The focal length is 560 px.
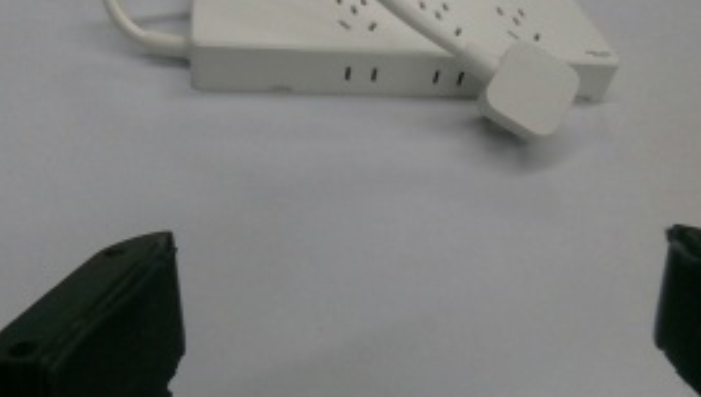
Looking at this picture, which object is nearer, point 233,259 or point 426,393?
point 426,393

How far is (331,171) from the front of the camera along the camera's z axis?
0.779 feet

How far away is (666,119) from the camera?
30.3 centimetres

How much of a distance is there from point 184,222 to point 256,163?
4.2 centimetres

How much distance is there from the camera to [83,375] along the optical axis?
6.6cm

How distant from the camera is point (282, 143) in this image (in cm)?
24.5

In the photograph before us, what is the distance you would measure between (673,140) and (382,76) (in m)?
0.16

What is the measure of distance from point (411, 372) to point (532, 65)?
0.475 ft

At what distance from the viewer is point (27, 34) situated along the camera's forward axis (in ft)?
0.89

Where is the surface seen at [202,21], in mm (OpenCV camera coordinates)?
(-66, -79, 255)

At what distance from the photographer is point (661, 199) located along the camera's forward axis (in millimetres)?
257

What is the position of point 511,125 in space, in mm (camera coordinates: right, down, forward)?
(71, -32, 246)

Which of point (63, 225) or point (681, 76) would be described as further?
point (681, 76)

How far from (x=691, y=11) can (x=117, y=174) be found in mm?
404

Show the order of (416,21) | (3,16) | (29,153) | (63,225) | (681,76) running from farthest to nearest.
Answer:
1. (681,76)
2. (3,16)
3. (416,21)
4. (29,153)
5. (63,225)

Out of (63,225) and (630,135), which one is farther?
(630,135)

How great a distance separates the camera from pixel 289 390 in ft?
0.56

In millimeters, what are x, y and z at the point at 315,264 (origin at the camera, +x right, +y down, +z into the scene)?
(-13, 24, 204)

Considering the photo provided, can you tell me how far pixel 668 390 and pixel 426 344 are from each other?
8.7 cm

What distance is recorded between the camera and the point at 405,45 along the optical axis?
10.48 inches

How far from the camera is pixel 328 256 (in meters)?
0.21

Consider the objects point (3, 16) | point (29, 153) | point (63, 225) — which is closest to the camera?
point (63, 225)

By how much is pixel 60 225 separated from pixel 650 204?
0.25 m
